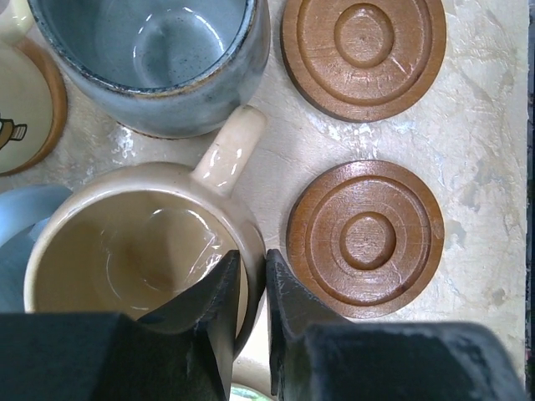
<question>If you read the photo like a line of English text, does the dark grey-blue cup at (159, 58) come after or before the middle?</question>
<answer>Before.</answer>
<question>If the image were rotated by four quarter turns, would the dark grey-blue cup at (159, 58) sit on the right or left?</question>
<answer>Left.</answer>
